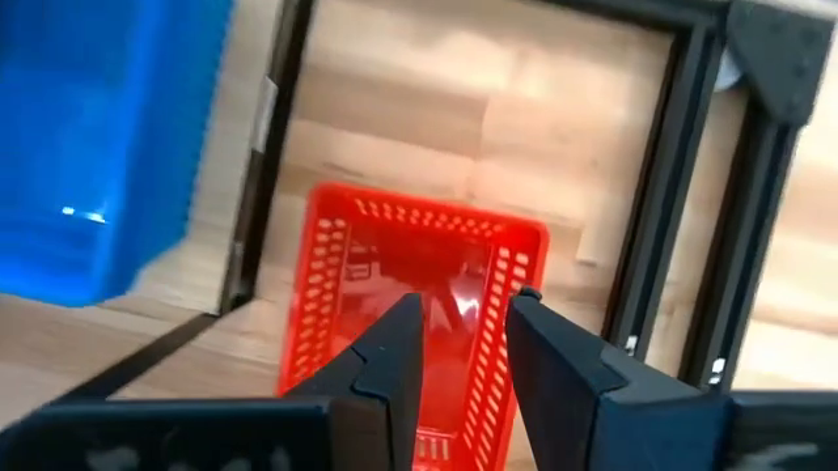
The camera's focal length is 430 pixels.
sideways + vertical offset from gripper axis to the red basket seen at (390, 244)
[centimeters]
Move the gripper 3.3 centimeters left and 3.9 centimeters down.
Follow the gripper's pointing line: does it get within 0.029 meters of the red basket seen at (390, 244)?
No.
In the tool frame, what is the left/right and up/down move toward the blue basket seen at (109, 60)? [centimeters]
You'd move 16.9 centimeters left and 6.5 centimeters up.
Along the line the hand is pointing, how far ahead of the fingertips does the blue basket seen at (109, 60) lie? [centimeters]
About 13.1 centimeters, forward only.
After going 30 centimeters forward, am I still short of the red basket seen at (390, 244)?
No.
